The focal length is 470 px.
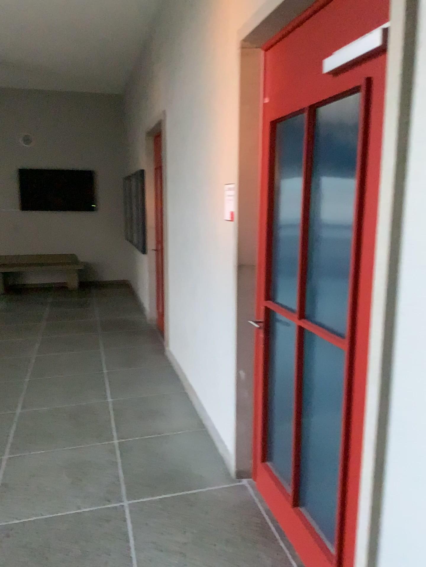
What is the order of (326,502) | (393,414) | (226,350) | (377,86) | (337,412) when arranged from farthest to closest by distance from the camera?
(226,350) → (326,502) → (337,412) → (377,86) → (393,414)

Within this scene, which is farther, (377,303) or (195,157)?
(195,157)

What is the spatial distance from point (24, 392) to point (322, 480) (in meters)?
2.68

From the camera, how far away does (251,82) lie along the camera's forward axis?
243 centimetres

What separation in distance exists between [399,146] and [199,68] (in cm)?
251

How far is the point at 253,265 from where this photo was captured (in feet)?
8.27

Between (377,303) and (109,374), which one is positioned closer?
(377,303)

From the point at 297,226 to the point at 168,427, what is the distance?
1.80 meters

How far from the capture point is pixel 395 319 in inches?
51.0

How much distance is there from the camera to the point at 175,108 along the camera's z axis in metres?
4.33

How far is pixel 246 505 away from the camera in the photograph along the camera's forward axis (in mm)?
2508

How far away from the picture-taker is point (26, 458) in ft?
9.66

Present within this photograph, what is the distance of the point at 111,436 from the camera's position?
3.21 meters

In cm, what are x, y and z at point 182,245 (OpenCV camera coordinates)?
(-27, -28, 426)

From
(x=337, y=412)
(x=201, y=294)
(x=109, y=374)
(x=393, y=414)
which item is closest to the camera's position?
(x=393, y=414)

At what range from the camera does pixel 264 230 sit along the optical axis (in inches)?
96.0

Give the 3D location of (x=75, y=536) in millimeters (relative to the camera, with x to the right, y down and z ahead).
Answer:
(-659, 1250, 2270)

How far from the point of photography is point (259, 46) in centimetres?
231

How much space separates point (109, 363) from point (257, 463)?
2316mm

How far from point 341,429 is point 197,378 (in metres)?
2.06

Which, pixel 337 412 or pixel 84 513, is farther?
pixel 84 513

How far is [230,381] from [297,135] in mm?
1509

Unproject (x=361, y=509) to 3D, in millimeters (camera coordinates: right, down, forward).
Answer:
(471, 733, 1483)
